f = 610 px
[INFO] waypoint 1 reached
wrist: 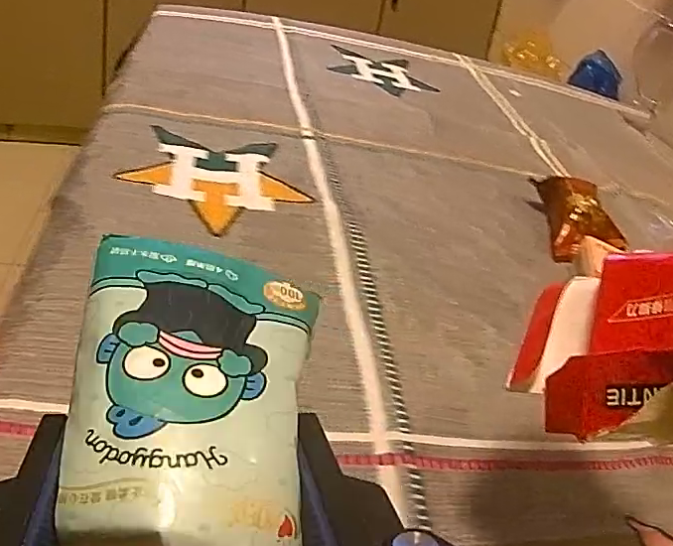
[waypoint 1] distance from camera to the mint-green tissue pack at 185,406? Approximately 10.0 cm.
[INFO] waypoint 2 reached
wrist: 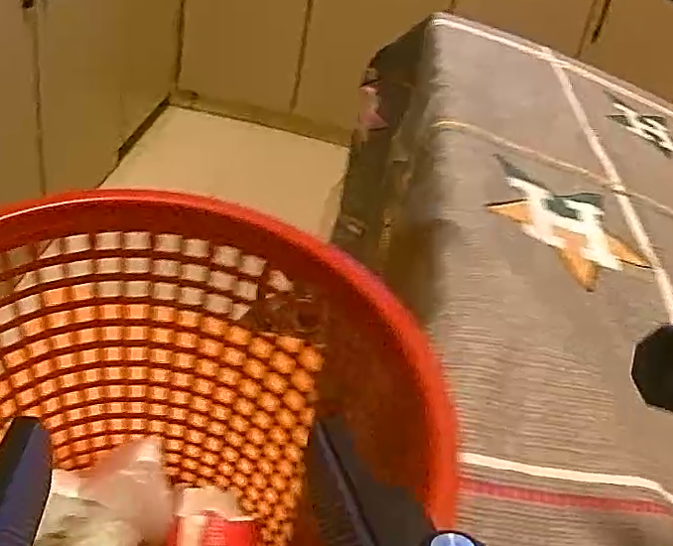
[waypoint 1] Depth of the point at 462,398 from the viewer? Its depth is about 23.8 cm.
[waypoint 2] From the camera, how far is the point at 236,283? The depth is 25.1 cm.
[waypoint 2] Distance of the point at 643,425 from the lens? It's roughly 22.1 cm from the lens.
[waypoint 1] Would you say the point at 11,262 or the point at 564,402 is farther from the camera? The point at 11,262, I'd say.
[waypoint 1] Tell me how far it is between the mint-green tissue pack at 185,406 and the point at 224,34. I'd say 49.2 cm.
